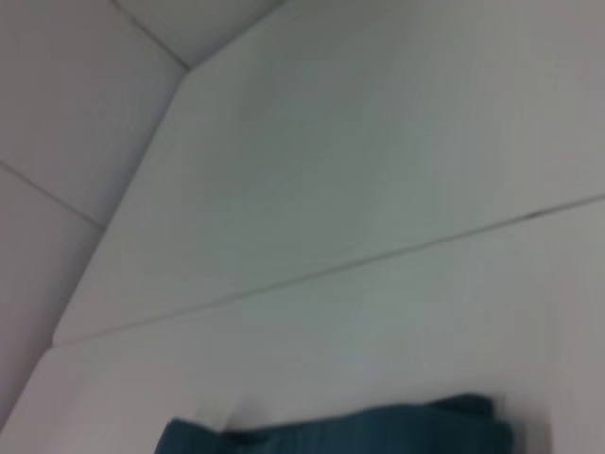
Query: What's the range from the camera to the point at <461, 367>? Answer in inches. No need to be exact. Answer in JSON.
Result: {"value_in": 13}
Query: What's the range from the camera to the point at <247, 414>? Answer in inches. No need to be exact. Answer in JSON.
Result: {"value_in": 17}
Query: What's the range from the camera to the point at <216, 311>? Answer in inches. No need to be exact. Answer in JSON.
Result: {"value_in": 22}
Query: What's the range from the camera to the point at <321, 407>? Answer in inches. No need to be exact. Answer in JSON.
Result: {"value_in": 15}
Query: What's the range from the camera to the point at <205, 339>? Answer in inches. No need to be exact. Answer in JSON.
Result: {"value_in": 21}
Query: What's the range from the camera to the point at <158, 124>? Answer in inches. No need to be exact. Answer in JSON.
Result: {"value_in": 42}
